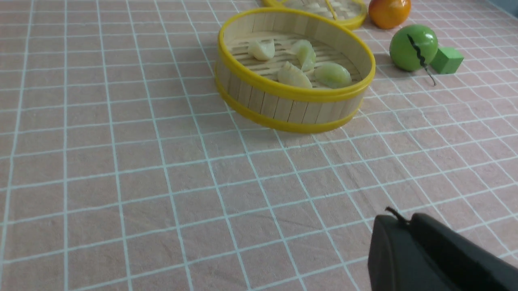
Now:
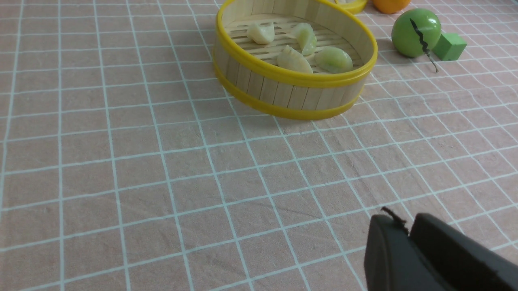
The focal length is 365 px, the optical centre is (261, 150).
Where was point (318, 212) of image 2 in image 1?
[318, 224]
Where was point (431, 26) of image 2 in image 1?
[428, 41]
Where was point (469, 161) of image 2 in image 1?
[467, 172]
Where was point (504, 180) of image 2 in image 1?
[503, 190]
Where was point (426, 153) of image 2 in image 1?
[425, 165]
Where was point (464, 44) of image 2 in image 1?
[461, 58]
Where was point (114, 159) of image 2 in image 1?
[118, 173]
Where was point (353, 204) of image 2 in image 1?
[353, 216]
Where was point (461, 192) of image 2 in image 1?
[459, 203]
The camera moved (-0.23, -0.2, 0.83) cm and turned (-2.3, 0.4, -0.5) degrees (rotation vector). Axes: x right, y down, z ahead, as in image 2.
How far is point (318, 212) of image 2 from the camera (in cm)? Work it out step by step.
Same point in image 1: (318, 224)
Lens distortion: small
Without the rotation = (318, 224) rotated by (2.3, -0.4, 0.5) degrees = (314, 209)
Shift in x = 314 - 318 = -4 px, too small to triangulate
Depth ≈ 38.9 cm
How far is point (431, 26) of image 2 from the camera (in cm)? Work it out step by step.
Same point in image 1: (428, 41)
Lens distortion: small
Without the rotation = (428, 41) rotated by (2.3, -0.4, 0.5) degrees = (428, 27)
Shift in x = 428 - 431 = -3 px, too small to triangulate
Depth ≈ 59.9 cm
